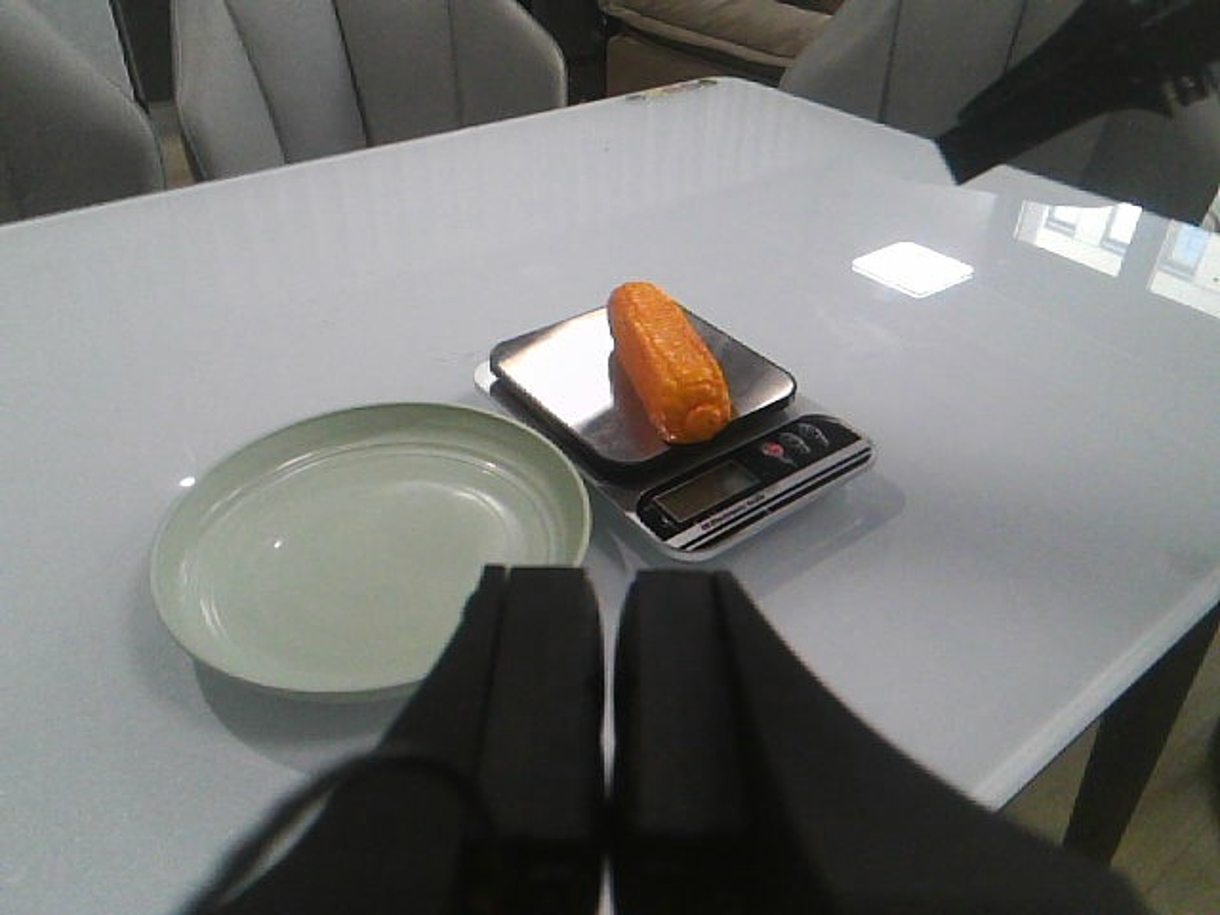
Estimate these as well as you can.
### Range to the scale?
Approximately 46.3 cm

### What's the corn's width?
Approximately 4.3 cm

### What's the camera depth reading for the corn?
Approximately 47.3 cm

